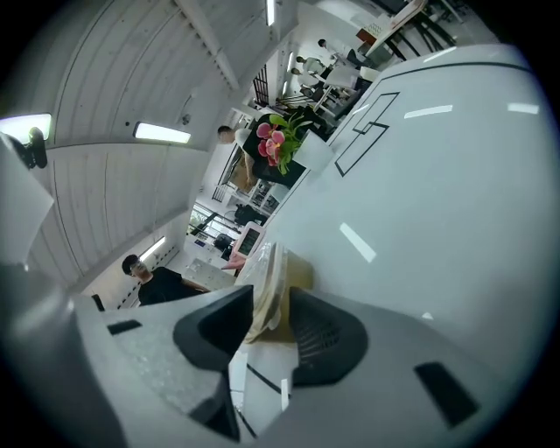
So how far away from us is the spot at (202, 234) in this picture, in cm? 407.1 cm
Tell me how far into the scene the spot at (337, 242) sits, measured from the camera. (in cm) 13.4 cm
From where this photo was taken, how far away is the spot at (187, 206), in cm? 353.2 cm
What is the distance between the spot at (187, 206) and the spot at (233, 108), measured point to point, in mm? 3029 mm
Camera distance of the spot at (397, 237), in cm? 7.5 cm
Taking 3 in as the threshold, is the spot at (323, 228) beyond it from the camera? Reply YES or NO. YES
